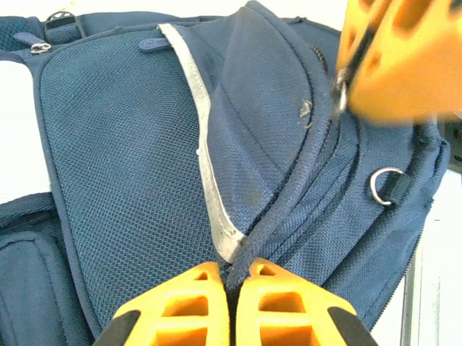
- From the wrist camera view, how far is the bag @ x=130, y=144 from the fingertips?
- 9.7 cm
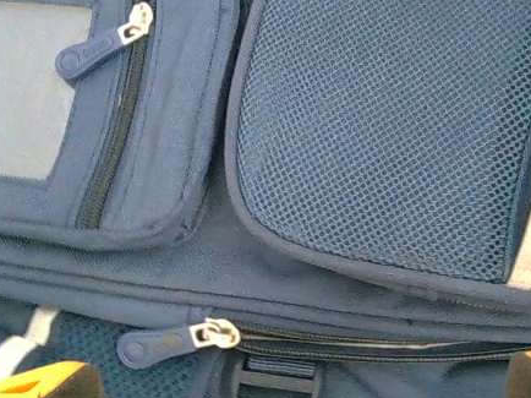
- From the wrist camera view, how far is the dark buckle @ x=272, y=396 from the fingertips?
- 7.7 cm
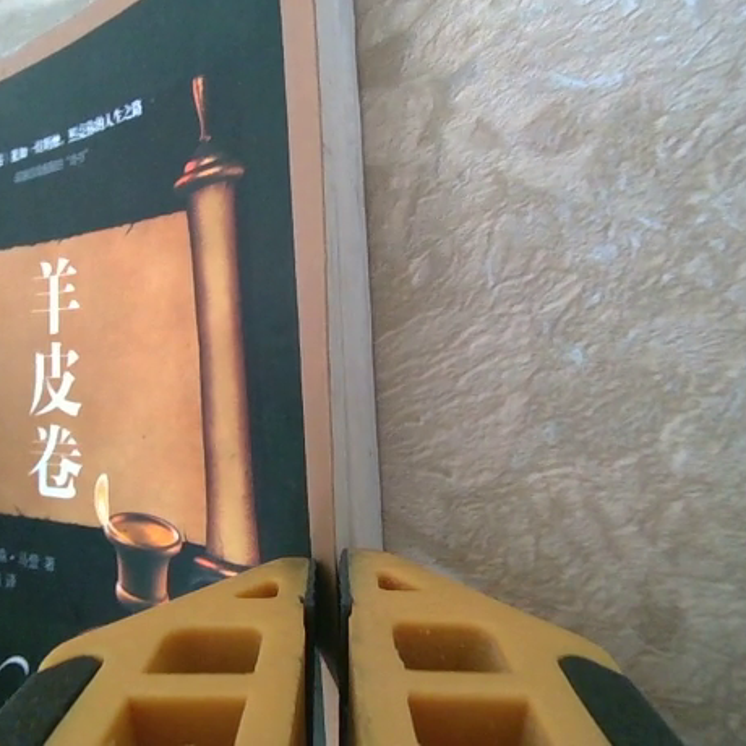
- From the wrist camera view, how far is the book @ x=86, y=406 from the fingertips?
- 6.4 cm
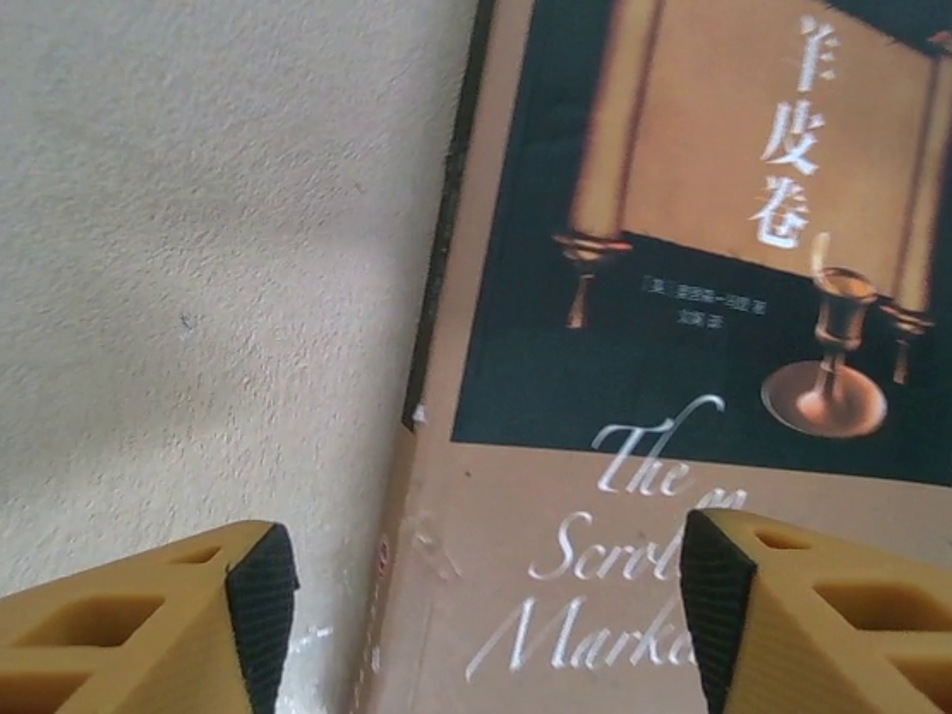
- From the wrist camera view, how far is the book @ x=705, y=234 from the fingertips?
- 7.9 cm
